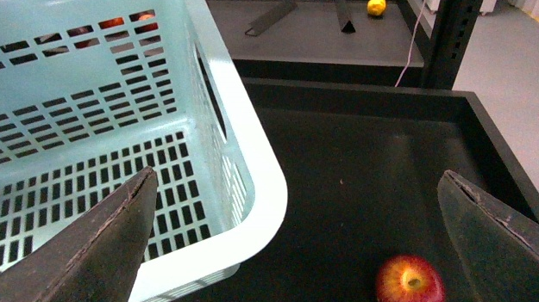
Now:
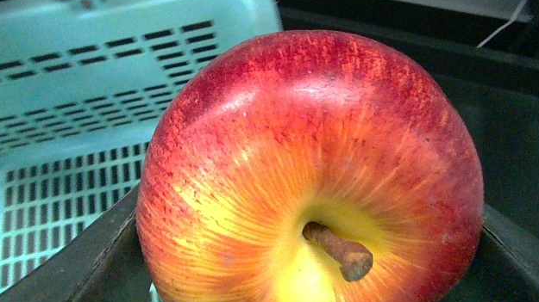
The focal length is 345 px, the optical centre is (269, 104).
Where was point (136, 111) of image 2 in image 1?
[92, 119]
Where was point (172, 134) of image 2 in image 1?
moved
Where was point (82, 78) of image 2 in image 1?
[45, 72]
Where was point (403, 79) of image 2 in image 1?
moved
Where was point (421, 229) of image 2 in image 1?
moved
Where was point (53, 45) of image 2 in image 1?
[23, 31]
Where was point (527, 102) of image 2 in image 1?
[443, 126]
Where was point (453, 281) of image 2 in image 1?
on the gripper
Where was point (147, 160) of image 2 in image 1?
moved
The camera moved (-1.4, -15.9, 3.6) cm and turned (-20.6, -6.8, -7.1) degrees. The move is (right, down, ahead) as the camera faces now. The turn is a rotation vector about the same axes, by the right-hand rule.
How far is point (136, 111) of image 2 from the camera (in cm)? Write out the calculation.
Match in image 1: (92, 119)
Lens distortion: small
With the camera's turn undone = (92, 119) rotated by (20.6, 6.8, 7.1) degrees = (140, -26)
Shift in y = -26 - 111 = -137 px
Pixels from centre = -26 - 104 = -130 px
Depth = (focal length * move down - pixels from centre * move ahead) / shift = (345 * (-15.9) - (-130) * 3.6) / (-137) = (-5485.5 - (-468)) / (-137) = -5017.5 / (-137) = 36.6 cm
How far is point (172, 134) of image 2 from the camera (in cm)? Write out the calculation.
Match in image 1: it moved, so can't triangulate
Depth by eye ~ 6.2 cm
